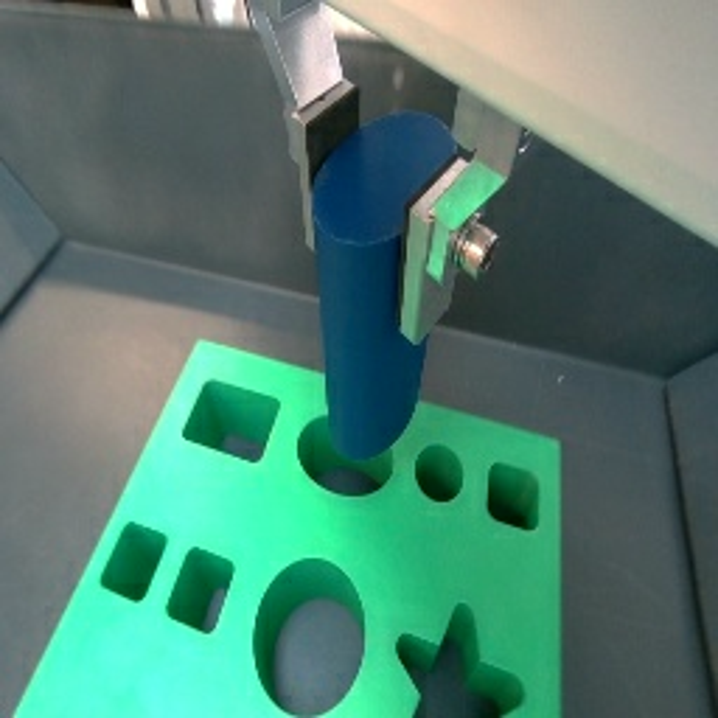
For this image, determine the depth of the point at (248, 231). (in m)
0.364 m
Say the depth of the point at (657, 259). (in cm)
28.0 cm
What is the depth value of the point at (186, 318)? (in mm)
371 mm
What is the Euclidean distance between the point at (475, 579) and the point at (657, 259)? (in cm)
20.0 cm
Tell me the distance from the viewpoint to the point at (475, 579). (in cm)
21.2 cm
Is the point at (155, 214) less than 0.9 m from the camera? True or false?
true
